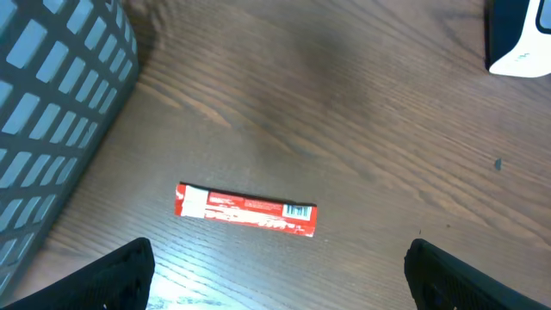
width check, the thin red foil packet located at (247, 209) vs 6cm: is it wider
no
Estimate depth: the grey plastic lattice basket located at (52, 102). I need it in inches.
Roughly 7.8in.
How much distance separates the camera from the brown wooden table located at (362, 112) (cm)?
Roughly 35.0cm.
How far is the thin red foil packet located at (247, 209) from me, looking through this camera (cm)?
I'd estimate 31.6cm.
